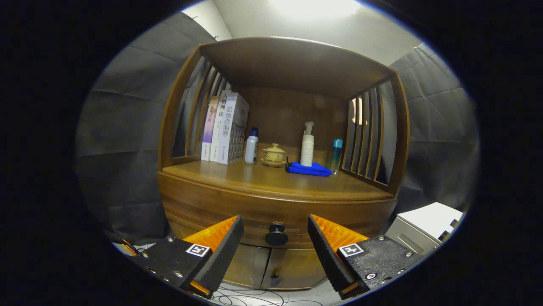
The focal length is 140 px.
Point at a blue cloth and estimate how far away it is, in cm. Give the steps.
Pixel: (317, 170)
Opposite edges: (287, 166), (330, 170)
Size in pixels = √((330 − 287)² + (170 − 166)²) = 43 px
Physical size ≈ 13.3 cm
Depth = focal length × physical size ÷ size in pixels = 140 × 13.3 ÷ 43 = 43.3 cm
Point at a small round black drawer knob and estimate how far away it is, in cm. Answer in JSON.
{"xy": [276, 238], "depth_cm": 19.6}
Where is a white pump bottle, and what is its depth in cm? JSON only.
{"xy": [308, 140], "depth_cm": 48.4}
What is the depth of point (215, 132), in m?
0.398
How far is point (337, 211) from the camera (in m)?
0.219
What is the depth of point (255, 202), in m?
0.220
